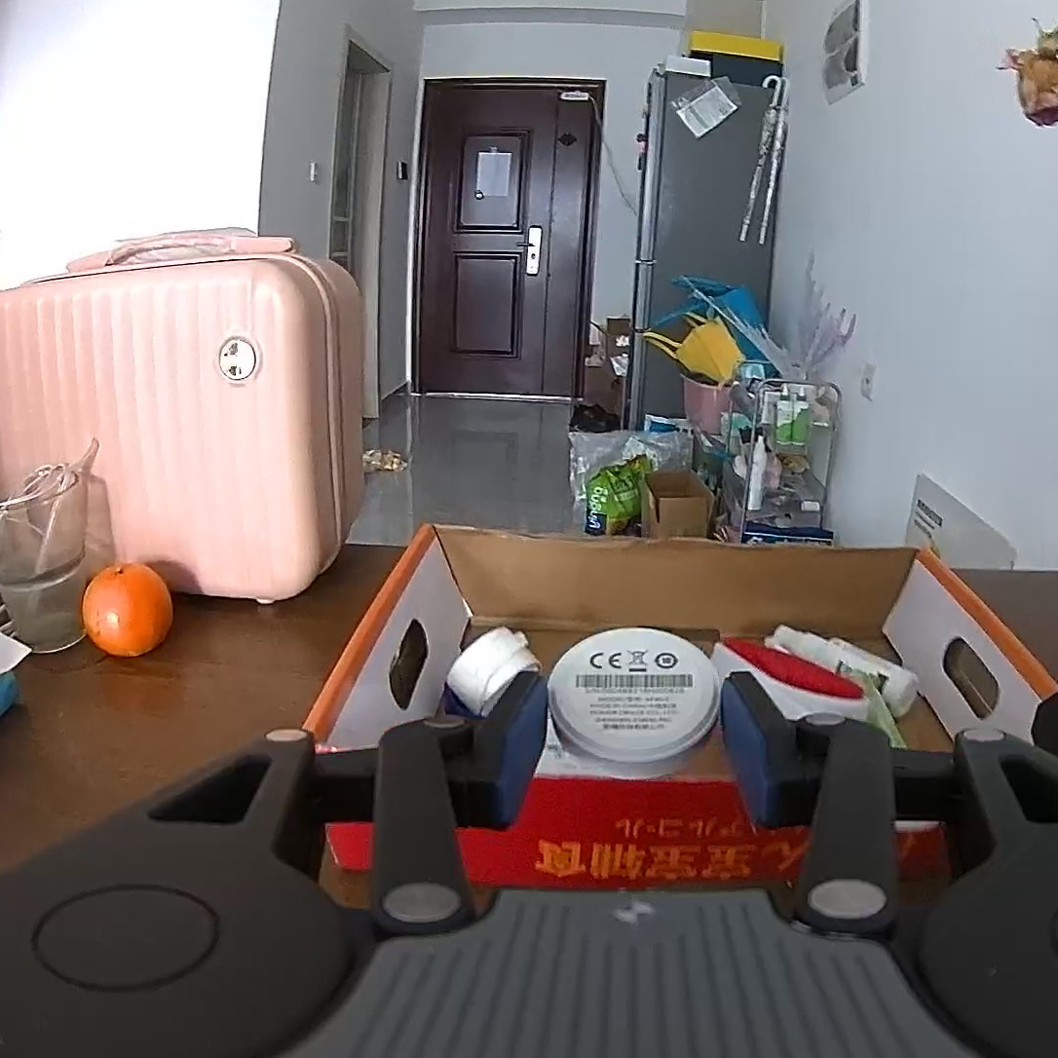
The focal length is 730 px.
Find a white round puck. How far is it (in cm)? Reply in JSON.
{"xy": [632, 695], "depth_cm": 14.3}
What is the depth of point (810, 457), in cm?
202.7
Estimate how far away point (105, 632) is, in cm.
35.7
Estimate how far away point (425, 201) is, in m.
4.258
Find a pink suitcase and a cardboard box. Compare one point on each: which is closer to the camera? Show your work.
Pink suitcase: pixel (210, 373), depth ≈ 39.1 cm
Cardboard box: pixel (676, 510), depth ≈ 226.3 cm
Compare the depths: 39.1 < 226.3
Closer: pink suitcase
